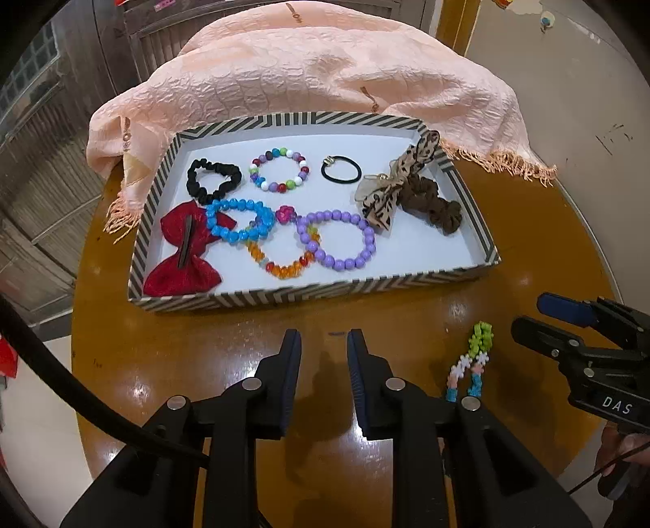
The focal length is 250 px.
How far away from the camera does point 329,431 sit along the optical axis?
158 mm

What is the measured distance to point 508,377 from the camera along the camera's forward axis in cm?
17.7

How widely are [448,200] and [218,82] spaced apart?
1.015 ft

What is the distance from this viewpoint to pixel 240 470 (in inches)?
1.73

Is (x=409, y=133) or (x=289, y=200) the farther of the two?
(x=409, y=133)

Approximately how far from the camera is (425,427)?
5.7cm

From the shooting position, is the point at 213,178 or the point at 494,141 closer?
the point at 213,178

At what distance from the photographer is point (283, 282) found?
0.674ft

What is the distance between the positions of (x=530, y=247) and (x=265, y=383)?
1.145ft

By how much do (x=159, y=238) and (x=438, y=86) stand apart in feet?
1.343

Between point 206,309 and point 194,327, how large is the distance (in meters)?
0.020

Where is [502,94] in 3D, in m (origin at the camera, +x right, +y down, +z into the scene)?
(0.279, -0.281, 0.241)

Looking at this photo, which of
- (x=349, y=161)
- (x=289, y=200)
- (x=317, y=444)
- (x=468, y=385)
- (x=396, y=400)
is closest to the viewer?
(x=396, y=400)

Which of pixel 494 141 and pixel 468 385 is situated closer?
pixel 468 385

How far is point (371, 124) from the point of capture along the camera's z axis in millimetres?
284

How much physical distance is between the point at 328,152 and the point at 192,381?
28.0cm

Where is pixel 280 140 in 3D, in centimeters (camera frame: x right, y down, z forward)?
(-5.7, -16.8, 28.3)

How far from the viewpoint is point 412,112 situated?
0.307 m

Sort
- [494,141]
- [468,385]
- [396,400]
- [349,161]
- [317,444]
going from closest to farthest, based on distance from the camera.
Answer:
1. [396,400]
2. [317,444]
3. [468,385]
4. [349,161]
5. [494,141]

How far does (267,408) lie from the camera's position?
71 millimetres

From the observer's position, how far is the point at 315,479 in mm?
140

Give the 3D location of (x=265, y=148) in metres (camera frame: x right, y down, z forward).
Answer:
(-0.075, -0.154, 0.276)

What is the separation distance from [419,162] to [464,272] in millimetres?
133
